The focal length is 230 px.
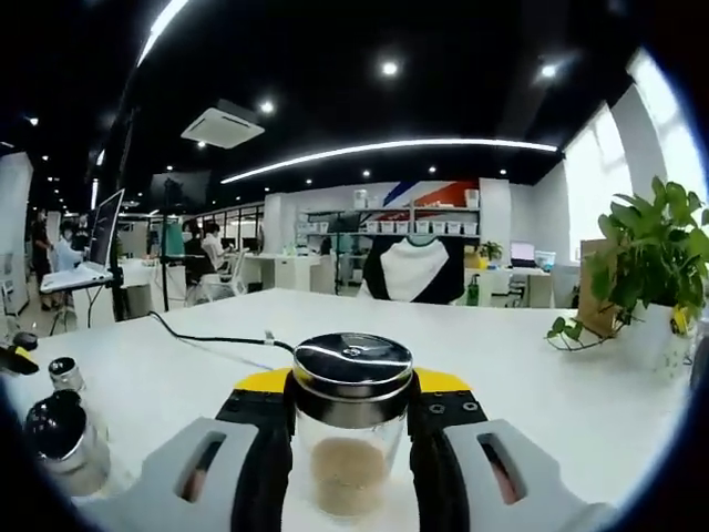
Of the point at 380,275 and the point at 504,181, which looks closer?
the point at 380,275

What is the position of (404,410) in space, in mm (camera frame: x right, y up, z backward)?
(24, -65, -89)

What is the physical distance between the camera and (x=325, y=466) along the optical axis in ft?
0.26

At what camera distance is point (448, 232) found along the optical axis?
14.090ft

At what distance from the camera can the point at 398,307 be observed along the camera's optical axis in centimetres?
74.4

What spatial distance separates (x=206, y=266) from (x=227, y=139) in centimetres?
192.9

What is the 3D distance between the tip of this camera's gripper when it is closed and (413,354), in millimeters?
308

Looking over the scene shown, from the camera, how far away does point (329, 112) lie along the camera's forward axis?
2.80m

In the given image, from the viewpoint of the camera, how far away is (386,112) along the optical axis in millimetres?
2788

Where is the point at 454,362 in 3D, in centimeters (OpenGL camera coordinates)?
(17.6, -16.7, -35.2)

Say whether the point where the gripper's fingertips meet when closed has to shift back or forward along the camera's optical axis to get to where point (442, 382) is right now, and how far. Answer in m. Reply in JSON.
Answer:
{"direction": "back", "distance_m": 0.043}

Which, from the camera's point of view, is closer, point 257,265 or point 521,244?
point 521,244

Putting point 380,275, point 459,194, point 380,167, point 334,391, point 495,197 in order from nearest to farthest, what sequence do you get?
1. point 334,391
2. point 380,275
3. point 495,197
4. point 459,194
5. point 380,167

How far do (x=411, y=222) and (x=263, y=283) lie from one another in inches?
121.58

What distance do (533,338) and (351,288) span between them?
4404 mm

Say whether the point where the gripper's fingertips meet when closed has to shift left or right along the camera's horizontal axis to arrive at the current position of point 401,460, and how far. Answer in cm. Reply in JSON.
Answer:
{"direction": "right", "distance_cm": 3.4}

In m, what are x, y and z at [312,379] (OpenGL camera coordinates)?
(-0.015, -0.043, -0.081)

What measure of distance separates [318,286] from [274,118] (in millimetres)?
2792

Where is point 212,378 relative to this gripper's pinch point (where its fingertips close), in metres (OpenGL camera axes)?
(-0.218, -0.110, -0.142)

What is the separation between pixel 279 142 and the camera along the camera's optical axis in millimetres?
3594

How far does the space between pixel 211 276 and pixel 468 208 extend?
446.9cm

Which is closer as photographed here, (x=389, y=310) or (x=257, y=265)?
(x=389, y=310)

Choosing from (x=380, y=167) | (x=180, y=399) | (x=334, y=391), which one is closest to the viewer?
(x=334, y=391)

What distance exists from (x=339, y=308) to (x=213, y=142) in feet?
11.12

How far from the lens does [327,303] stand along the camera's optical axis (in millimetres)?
791

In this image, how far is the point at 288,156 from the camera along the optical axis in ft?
13.89

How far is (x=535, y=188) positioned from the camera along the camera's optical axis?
3.68 metres
